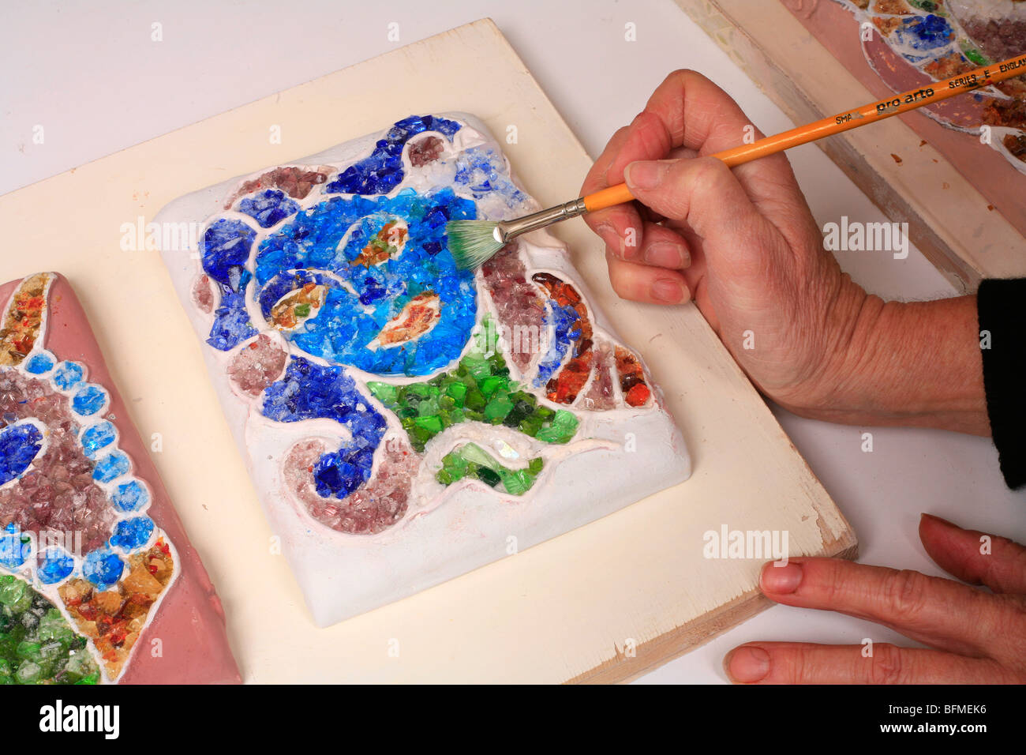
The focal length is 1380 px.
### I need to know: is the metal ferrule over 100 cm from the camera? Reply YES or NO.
NO

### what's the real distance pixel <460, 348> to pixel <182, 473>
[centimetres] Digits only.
13.6

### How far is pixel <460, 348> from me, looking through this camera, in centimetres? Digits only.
58.8

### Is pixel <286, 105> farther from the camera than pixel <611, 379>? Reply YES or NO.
YES

